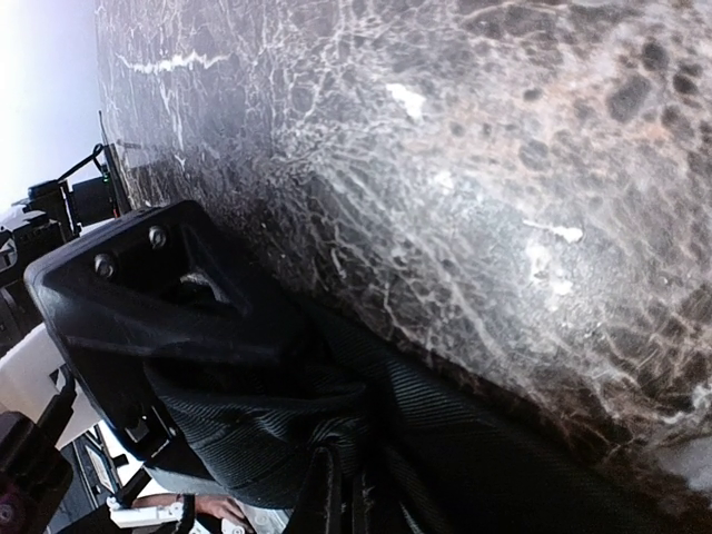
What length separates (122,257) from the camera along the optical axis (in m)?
0.103

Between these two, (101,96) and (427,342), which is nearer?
(427,342)

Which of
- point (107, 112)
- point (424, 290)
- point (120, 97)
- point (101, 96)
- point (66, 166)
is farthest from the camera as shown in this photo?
point (66, 166)

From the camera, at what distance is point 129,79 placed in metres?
0.234

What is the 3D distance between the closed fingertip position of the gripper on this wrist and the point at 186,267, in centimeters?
8.0

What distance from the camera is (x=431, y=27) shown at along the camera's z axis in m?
0.046

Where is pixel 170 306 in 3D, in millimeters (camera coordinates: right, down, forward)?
(-44, 10, 89)

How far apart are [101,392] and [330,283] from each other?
9.5 cm

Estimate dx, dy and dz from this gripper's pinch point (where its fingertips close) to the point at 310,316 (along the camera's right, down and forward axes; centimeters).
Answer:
(-0.9, -4.0, 0.0)

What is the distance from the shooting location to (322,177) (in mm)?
79

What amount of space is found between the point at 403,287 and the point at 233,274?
53 mm

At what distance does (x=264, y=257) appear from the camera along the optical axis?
0.380 feet

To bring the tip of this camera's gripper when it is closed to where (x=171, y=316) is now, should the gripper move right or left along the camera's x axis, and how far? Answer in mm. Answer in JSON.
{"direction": "left", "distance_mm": 43}

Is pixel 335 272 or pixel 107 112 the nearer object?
pixel 335 272

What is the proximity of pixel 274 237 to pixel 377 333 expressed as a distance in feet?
0.143

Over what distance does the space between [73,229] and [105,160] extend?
11.6 centimetres

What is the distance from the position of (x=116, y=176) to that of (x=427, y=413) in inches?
20.38

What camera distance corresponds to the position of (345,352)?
87 millimetres

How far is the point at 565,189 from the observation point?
0.131ft

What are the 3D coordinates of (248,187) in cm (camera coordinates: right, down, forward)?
(-2.9, -2.4, 10.9)

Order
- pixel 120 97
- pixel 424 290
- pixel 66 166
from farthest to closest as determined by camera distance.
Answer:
pixel 66 166 > pixel 120 97 > pixel 424 290

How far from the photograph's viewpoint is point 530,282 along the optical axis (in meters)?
0.048

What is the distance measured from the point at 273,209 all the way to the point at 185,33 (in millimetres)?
86

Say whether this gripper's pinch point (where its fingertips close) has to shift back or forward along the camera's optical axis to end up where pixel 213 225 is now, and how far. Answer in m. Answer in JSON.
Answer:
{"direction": "forward", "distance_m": 0.027}

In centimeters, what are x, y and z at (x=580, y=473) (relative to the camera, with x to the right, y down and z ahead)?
(3.6, 3.2, 4.6)

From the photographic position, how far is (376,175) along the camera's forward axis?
66mm

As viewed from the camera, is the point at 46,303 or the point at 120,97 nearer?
the point at 46,303
